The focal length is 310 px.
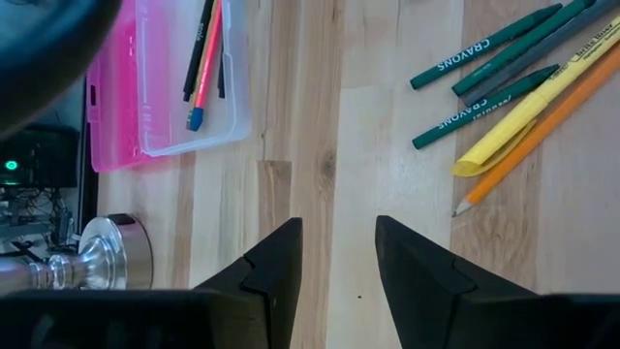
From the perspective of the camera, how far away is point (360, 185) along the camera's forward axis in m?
0.24

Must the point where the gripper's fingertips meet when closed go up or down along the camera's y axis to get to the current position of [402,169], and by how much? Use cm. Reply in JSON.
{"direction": "up", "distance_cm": 2.5}

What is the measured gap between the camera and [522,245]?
183mm

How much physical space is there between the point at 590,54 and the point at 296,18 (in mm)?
209

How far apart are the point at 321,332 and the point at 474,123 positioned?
7.65 inches

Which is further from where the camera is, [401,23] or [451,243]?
[401,23]

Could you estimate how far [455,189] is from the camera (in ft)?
0.67

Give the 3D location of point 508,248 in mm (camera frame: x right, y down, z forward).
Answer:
(118, 42, 187)

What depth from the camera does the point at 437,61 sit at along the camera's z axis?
0.21m

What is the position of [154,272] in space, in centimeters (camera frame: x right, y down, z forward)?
(-19.2, 11.6, 38.0)

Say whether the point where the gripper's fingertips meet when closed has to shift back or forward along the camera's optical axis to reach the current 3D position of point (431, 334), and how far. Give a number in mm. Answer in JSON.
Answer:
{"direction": "back", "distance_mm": 42}

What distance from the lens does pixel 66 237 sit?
7.968 ft

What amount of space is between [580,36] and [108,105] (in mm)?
503

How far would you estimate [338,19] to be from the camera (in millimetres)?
253

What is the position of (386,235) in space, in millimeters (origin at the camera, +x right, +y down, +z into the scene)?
(22, 17, 92)

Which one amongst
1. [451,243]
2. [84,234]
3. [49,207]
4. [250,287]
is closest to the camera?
[250,287]

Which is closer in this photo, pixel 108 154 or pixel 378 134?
pixel 378 134

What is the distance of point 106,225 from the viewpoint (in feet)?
1.26

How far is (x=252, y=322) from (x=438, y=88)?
0.20m

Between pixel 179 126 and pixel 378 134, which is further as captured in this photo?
pixel 179 126

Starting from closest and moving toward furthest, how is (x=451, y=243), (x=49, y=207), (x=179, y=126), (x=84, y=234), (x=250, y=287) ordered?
(x=250, y=287) → (x=451, y=243) → (x=179, y=126) → (x=84, y=234) → (x=49, y=207)

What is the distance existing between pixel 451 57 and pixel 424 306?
7.14 inches

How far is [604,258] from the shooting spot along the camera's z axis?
16.4 centimetres

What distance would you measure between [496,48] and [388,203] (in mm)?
120

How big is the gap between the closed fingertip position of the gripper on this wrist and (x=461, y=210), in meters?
0.13

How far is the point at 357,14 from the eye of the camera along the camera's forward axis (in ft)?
0.80

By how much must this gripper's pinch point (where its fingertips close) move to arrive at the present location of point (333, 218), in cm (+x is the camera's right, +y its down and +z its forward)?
(0.7, 1.3, 14.1)
